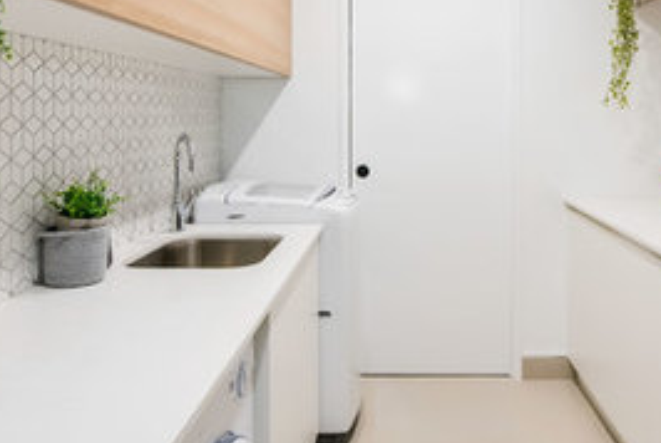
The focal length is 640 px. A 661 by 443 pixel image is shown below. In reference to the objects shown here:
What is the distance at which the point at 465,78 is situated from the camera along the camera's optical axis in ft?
9.98

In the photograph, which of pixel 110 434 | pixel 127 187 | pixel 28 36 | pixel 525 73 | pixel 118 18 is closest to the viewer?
pixel 110 434

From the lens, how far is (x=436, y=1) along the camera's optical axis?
9.81 ft

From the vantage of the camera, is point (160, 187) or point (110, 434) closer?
point (110, 434)

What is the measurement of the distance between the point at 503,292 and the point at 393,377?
0.67 m

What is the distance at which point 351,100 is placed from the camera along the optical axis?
312cm

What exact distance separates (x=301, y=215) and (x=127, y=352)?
4.20 ft

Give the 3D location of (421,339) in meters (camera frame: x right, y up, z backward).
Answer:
(0.46, -0.55, -3.25)

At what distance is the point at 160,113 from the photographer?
2.45 meters

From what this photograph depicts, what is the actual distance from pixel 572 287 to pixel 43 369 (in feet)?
8.09

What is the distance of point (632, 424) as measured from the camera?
2.29 m

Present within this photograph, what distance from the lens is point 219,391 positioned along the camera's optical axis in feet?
4.32

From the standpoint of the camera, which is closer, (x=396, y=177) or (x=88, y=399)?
(x=88, y=399)

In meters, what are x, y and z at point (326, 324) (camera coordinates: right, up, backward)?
(0.00, -0.36, -2.50)

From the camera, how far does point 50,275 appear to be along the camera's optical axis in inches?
66.3

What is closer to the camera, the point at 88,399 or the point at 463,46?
the point at 88,399

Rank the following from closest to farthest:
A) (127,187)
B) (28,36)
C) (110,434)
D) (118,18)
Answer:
1. (110,434)
2. (118,18)
3. (28,36)
4. (127,187)

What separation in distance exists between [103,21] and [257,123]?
6.22 feet

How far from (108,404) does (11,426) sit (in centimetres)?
12

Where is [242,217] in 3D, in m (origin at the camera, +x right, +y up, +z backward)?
(-0.32, 0.04, -2.49)

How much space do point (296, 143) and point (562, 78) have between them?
134 centimetres

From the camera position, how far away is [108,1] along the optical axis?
112cm

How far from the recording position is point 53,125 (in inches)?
68.3
